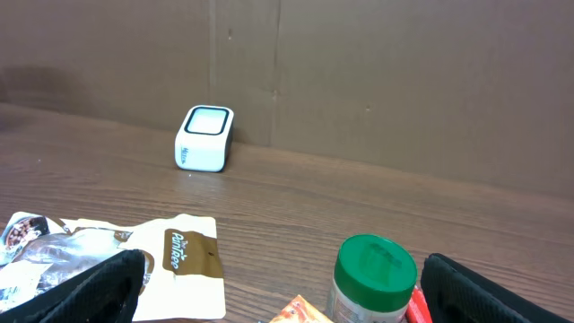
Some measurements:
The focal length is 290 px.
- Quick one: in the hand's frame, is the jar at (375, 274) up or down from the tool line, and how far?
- down: 11.1 cm
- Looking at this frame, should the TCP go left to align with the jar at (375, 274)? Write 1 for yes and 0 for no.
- 0
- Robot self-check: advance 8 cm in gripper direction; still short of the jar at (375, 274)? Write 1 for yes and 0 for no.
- 1
